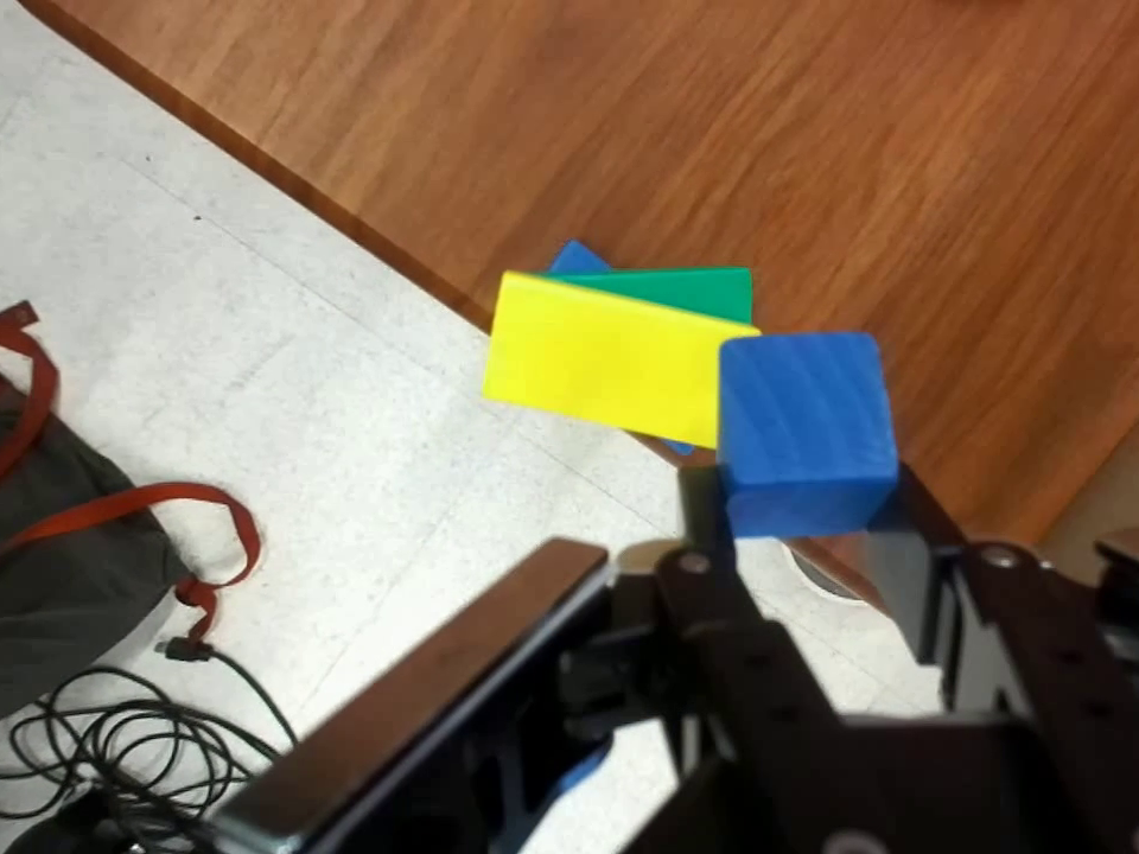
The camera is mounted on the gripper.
Input: Someone told to hand over the right one of the yellow block @ (603, 357) and the blue block @ (808, 460), as seen in this photo, gives the yellow block @ (603, 357). Was that wrong?
Output: yes
Input: Which edge of the photo, right or left, is the blue block @ (808, 460) nearer to?
Output: right
